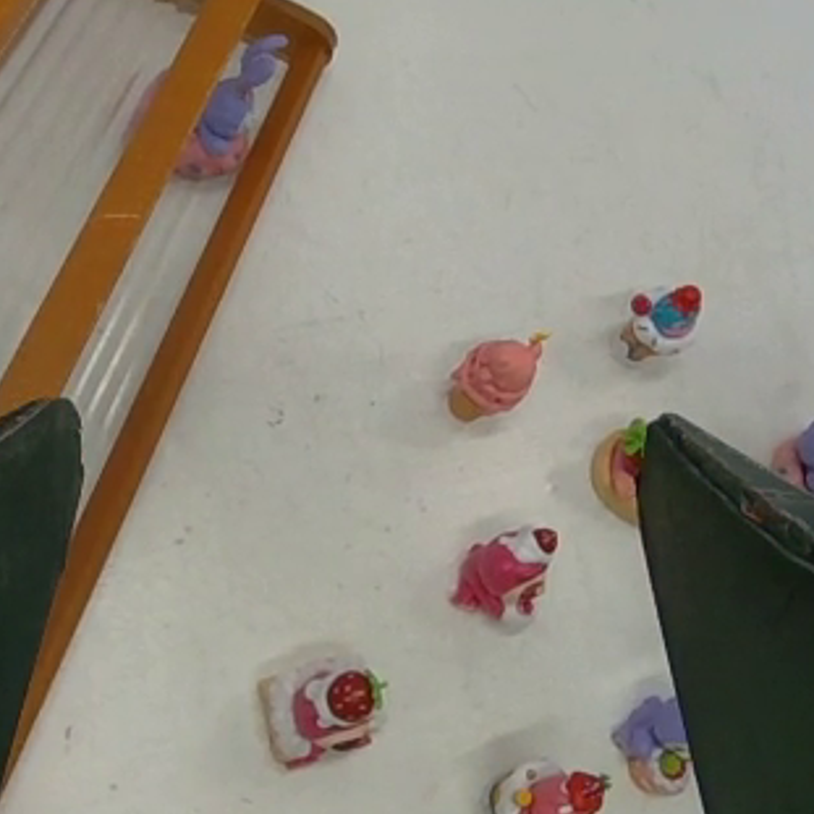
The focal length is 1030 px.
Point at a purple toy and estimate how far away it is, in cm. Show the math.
Pixel: (647, 739)
Endpoints: (637, 706), (679, 791)
Span in the image = sqrt((679 - 637)^2 + (791 - 706)^2) = 95 px
Actual span ≈ 4.9 cm
Distance from the camera = focal length * actual span / span in the image = 1030 * 4.9 / 95 = 53.1 cm
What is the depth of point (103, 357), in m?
0.52
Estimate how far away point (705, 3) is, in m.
0.81
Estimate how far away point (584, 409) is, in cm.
61.6
